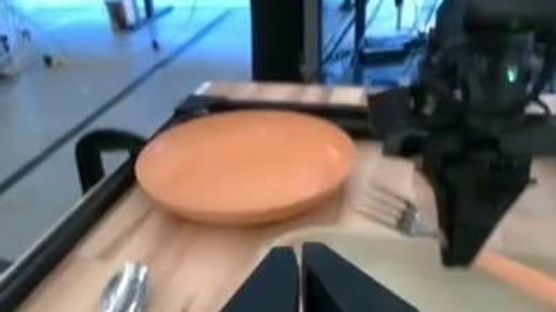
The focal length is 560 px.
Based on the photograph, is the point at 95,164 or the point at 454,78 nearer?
the point at 454,78

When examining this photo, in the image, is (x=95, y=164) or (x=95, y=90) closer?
(x=95, y=164)

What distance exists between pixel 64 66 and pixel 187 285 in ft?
12.564

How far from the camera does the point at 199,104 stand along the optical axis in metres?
0.838

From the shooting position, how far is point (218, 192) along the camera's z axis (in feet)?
2.086

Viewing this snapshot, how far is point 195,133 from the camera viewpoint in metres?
0.729

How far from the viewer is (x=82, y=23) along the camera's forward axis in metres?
4.890

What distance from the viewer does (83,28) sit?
4.807 metres

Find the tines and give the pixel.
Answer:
(392, 214)

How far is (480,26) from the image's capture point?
1.120ft

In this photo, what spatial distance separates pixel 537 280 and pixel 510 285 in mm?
23

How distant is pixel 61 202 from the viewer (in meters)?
2.291

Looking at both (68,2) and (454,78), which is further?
(68,2)

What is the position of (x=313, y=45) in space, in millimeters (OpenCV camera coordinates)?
(128, -411, 2113)

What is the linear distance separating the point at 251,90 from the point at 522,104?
593 millimetres

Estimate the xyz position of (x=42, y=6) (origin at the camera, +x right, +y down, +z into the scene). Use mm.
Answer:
(-2193, -1396, 5089)

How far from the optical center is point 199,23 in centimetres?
477.8

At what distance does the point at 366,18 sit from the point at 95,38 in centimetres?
249.0

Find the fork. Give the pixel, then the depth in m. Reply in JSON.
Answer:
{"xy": [498, 269], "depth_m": 0.463}
